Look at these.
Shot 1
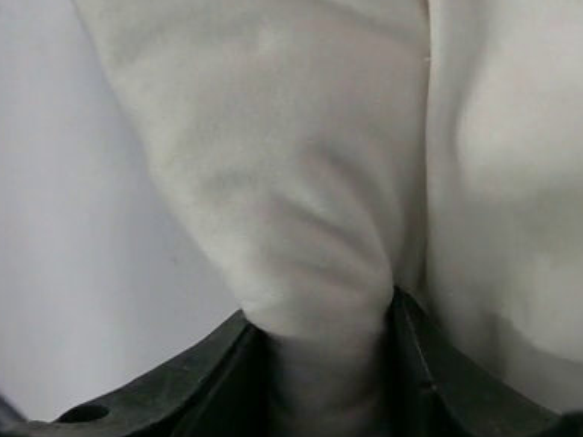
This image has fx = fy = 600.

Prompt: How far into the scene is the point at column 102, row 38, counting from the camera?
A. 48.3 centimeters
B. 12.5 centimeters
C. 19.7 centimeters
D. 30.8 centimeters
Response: B

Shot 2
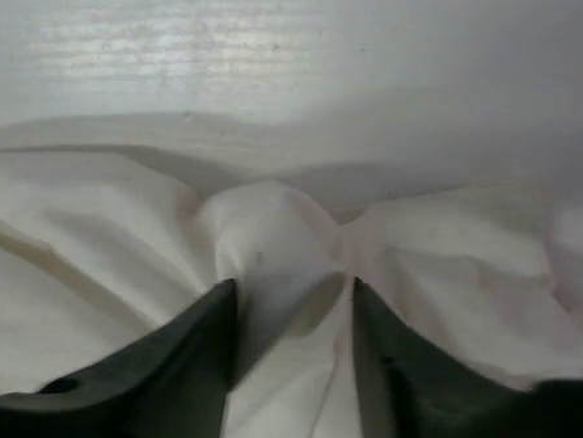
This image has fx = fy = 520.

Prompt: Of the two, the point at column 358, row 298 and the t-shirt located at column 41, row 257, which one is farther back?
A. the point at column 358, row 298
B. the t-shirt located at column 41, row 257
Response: B

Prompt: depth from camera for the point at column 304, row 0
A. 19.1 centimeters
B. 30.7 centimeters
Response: A

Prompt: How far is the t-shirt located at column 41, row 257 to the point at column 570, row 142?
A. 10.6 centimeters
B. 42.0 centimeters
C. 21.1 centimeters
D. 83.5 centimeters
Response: C

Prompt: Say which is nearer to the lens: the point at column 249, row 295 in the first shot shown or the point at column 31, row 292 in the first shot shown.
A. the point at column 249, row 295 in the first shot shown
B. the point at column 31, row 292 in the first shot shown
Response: A

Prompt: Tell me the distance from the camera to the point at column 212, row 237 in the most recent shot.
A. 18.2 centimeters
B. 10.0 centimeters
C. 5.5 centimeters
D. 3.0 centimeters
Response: A

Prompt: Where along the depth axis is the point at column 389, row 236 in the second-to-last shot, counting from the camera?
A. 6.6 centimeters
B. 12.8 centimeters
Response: B

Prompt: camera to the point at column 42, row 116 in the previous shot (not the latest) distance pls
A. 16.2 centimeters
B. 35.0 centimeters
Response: B

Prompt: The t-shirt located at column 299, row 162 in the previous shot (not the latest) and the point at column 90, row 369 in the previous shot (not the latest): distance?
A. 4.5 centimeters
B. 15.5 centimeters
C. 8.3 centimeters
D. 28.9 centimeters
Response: D

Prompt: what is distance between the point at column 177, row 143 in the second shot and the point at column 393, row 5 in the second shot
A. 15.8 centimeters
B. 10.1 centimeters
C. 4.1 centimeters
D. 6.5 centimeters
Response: B

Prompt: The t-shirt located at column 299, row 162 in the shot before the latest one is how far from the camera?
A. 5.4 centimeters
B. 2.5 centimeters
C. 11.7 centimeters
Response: C

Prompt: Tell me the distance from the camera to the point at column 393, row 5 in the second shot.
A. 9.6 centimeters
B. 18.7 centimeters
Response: B

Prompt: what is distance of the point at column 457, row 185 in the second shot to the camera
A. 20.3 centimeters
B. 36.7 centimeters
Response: A

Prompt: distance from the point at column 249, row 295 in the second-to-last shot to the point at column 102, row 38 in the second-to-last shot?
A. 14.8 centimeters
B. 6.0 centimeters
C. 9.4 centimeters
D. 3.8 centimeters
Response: B

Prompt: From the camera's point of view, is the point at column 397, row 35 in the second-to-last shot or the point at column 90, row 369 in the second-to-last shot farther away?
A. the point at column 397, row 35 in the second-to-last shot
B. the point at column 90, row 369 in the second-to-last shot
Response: B

